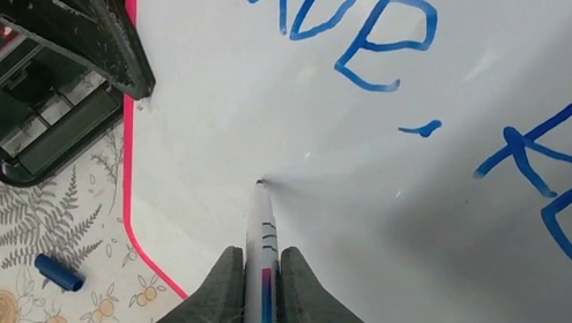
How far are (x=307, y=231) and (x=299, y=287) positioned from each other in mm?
91

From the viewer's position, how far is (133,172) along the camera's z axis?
0.275 m

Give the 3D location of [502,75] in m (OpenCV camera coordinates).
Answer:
(0.053, -0.021, 0.126)

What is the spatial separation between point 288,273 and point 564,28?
8.3 centimetres

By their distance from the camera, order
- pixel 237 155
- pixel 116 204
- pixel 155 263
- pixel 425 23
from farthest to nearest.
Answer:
pixel 116 204
pixel 155 263
pixel 237 155
pixel 425 23

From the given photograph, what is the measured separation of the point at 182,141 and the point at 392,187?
108mm

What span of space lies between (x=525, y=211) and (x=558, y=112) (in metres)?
0.029

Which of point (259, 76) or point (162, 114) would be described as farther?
point (162, 114)

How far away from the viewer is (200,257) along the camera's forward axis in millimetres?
272

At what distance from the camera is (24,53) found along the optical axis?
364 mm

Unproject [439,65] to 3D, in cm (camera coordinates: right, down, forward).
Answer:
(4.0, -2.5, 13.5)

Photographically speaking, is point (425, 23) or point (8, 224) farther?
point (8, 224)

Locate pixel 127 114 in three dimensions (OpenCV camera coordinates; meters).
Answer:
(-0.081, -0.024, 0.252)

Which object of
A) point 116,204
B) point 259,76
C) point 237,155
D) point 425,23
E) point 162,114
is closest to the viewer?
point 425,23

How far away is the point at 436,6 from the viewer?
0.130 m

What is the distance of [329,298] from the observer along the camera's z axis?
4.02 inches

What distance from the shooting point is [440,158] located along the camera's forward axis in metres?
0.147

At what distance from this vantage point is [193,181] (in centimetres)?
23.9

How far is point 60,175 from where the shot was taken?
38.9 cm

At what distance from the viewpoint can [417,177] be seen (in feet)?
0.507

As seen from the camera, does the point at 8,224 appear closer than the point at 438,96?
No

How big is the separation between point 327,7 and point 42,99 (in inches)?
12.14
